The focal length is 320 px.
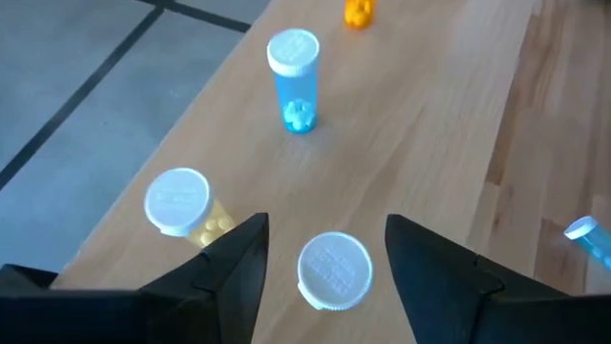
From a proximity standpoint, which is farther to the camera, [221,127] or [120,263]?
[221,127]

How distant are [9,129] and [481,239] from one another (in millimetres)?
1942

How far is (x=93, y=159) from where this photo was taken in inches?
53.65

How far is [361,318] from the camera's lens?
0.160 metres

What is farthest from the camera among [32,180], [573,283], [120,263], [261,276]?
[32,180]

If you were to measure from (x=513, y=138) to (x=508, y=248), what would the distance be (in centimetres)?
13.2

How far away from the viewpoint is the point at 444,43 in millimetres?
238

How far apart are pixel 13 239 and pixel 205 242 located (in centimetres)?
153.8

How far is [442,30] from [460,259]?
0.226 meters

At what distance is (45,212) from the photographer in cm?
127.0

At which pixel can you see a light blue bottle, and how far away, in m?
(295,78), 0.165 m

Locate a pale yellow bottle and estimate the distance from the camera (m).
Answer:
(183, 205), 0.126 m

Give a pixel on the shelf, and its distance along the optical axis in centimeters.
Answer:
(419, 122), 20.9 centimeters

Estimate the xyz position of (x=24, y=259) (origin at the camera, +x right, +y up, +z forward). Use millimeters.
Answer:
(-1071, -333, 1192)

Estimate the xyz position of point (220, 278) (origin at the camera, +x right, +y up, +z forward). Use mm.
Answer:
(-17, -21, 62)

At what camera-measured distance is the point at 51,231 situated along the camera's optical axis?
1.232 m

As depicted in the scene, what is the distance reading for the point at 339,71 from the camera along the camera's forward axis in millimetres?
232

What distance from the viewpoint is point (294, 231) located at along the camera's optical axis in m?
0.181

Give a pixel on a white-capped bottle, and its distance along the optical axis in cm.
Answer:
(334, 271), 11.2 cm

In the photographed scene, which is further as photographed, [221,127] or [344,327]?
[221,127]

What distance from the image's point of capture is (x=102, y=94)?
4.953 feet
